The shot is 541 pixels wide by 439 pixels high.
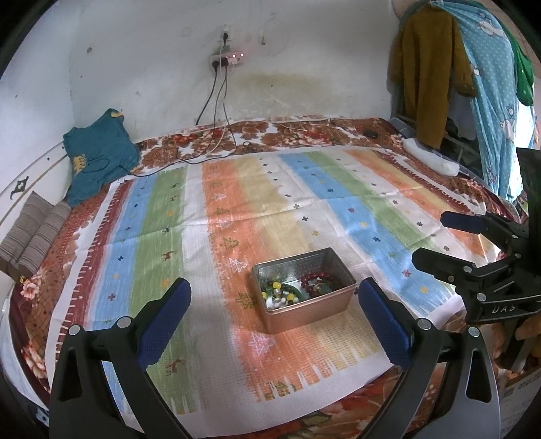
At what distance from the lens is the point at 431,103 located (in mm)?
759

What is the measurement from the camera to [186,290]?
0.105m

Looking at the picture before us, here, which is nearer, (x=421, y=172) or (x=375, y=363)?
(x=375, y=363)

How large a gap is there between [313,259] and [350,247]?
12.2 centimetres

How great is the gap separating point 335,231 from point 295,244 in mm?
104

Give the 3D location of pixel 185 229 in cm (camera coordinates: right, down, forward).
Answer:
(-21.1, 1.5, 46.1)

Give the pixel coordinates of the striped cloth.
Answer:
(236, 203)

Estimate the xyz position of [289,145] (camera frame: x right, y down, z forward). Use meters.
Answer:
(0.074, -0.367, 0.937)

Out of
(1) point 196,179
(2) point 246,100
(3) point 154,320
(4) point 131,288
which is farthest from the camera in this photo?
(2) point 246,100

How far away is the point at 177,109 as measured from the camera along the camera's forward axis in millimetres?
907

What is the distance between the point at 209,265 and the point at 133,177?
60.7 cm

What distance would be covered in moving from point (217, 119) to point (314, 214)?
84.9cm

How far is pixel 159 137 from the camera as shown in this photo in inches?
36.64

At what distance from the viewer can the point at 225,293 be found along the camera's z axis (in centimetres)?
33.0

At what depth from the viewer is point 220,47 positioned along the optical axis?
0.753 meters

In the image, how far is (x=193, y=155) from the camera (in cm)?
82.8

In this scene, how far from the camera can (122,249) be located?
39.9cm

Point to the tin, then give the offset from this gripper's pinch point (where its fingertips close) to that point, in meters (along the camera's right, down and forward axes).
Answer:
(314,304), offset (0.054, 0.075, 0.131)

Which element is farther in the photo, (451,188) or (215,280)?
(451,188)
